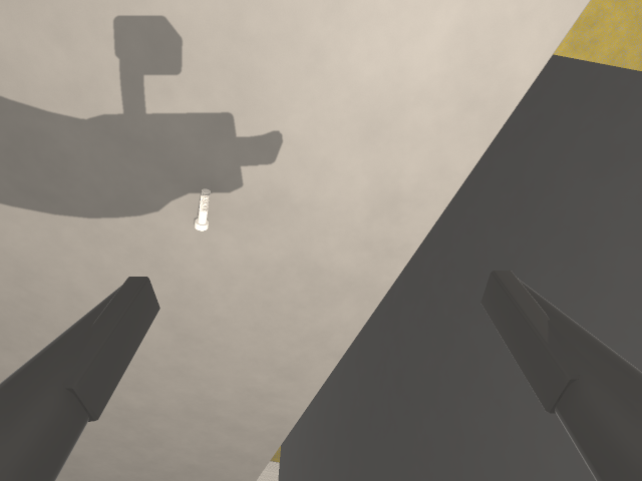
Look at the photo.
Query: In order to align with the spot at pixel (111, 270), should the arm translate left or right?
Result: left
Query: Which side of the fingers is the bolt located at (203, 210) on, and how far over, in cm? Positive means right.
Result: -13.1
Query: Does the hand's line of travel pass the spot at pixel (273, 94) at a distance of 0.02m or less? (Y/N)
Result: N
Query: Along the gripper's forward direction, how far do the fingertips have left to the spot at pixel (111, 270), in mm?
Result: 286
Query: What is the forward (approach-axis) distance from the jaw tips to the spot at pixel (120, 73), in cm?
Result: 27.6
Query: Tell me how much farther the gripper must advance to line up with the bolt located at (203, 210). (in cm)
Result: 27.0
